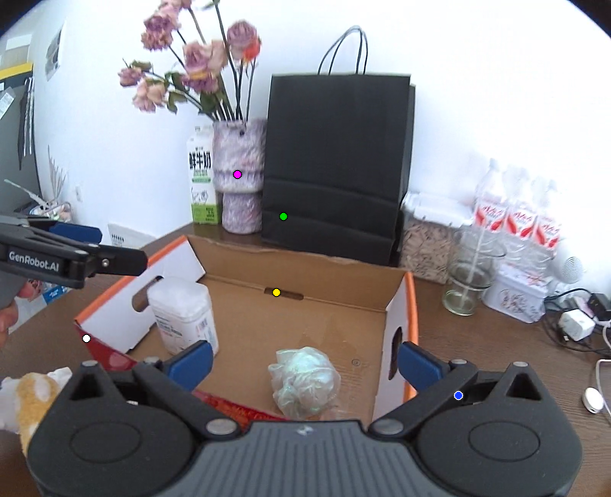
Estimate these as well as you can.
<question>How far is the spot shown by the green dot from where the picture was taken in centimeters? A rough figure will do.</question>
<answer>53 centimetres.</answer>
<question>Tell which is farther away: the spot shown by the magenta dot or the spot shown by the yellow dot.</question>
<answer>The spot shown by the magenta dot.</answer>
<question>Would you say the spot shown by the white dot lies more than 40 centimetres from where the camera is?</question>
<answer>No.</answer>
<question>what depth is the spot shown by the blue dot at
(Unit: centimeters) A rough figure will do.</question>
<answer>7 centimetres.</answer>
